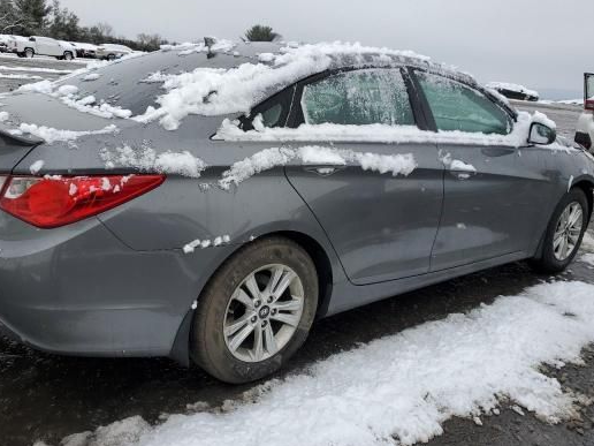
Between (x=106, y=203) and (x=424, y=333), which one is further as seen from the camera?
(x=424, y=333)

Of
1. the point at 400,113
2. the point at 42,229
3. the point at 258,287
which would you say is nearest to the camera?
the point at 42,229

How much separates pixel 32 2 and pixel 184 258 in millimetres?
67829

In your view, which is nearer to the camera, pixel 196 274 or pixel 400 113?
pixel 196 274

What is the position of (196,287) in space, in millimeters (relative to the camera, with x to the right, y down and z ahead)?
(-420, 269, 2419)

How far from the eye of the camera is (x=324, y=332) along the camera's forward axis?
338 cm

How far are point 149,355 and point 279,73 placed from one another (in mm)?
1421

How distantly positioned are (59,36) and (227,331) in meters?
66.4

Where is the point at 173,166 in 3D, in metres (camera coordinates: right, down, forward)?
(-0.49, -0.22, 2.31)

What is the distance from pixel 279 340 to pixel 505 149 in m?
2.10

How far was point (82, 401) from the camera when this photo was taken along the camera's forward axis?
100 inches

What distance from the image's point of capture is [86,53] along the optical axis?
49088 millimetres

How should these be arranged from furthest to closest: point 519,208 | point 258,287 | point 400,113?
point 519,208
point 400,113
point 258,287

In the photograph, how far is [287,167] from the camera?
8.63 feet

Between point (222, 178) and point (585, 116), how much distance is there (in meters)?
8.16

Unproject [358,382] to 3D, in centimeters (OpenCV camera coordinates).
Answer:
(30, 77, 282)

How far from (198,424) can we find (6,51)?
49882 mm

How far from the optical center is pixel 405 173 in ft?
10.2

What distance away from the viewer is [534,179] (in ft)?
13.3

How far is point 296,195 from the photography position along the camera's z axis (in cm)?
265

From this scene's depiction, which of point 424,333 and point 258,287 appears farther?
point 424,333

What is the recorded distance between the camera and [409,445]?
7.94 ft

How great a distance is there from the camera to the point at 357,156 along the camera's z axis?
2.91m
